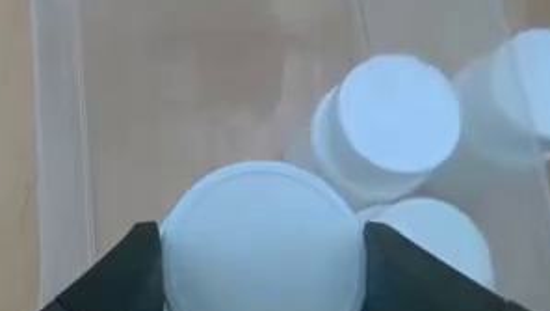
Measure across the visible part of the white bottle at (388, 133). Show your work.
True span ≈ 3.5 cm
Edge pixels: (330, 91), (436, 167)
Span in pixels = √((436 − 330)² + (167 − 91)²) = 130 px
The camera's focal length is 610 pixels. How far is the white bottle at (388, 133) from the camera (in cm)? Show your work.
Distance from the camera = focal length × true span ÷ span in pixels = 610 × 3.5 ÷ 130 = 16.4 cm
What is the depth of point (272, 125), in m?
0.24
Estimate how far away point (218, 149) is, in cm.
23.9
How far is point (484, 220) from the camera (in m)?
0.23
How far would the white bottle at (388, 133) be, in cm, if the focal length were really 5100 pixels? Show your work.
Distance from the camera = focal length × true span ÷ span in pixels = 5100 × 3.5 ÷ 130 = 137.3 cm
